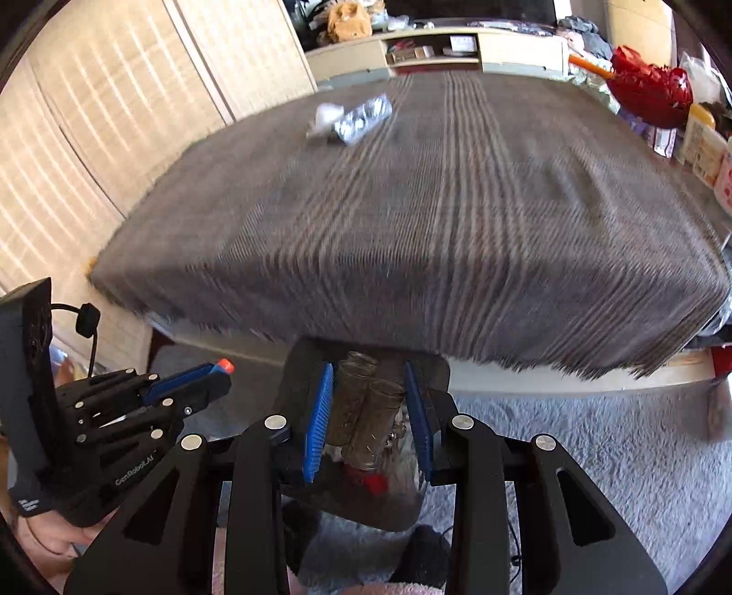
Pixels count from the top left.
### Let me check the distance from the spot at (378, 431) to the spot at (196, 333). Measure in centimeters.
67.0 cm

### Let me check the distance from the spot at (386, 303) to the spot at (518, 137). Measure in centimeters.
21.8 cm

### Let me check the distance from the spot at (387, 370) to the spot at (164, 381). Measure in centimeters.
21.7 cm

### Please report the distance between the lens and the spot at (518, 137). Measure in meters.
0.221 m

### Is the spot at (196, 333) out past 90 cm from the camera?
nope

